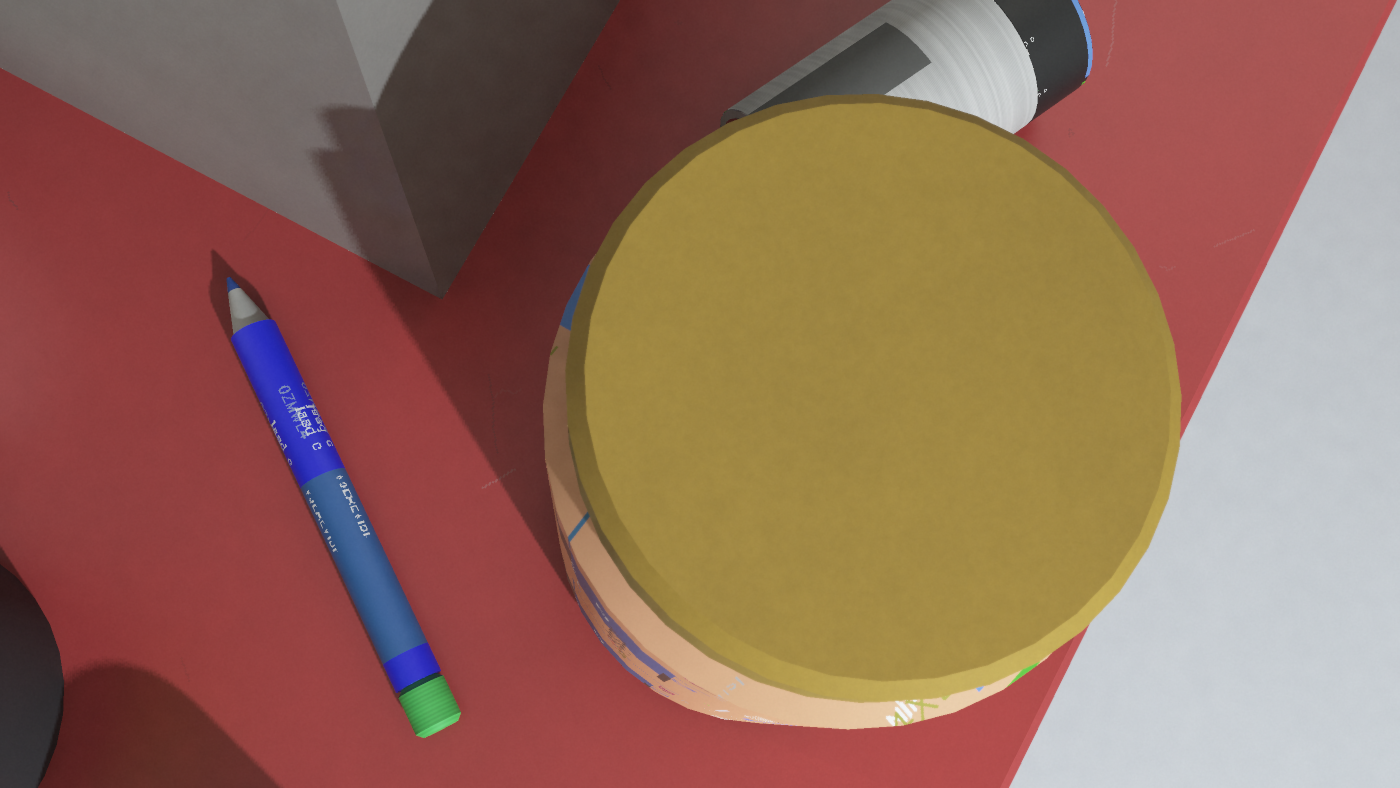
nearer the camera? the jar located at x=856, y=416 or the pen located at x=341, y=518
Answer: the jar
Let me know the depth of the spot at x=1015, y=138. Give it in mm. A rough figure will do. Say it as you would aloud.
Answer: one hundred fifty-six millimetres
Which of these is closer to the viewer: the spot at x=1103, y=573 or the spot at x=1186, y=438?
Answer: the spot at x=1103, y=573
